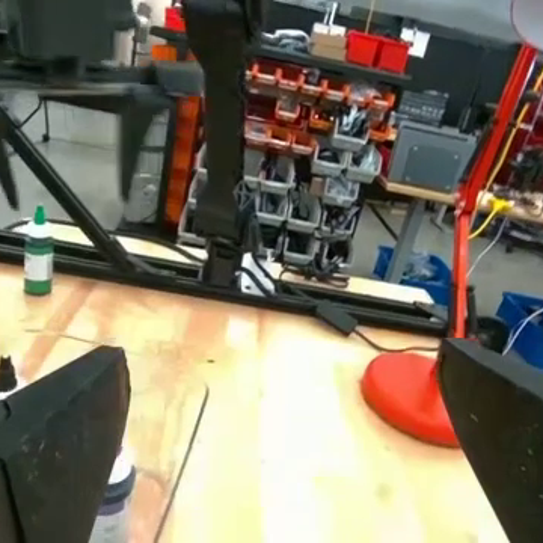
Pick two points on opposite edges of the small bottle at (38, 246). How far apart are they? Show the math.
Physical span: about 11.4 cm
Opposite edges: (38, 207), (38, 294)
Span in pixels = 294 - 207 = 87 px
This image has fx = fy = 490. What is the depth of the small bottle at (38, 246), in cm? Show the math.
Distance = focal length * physical span / span in pixels = 490 * 11.4 / 87 = 64.2 cm
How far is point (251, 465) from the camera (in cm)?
43.2
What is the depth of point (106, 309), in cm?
62.7
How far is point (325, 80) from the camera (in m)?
2.043
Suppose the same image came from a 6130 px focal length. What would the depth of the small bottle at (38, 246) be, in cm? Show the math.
Distance = focal length * physical span / span in pixels = 6130 * 11.4 / 87 = 803.2 cm
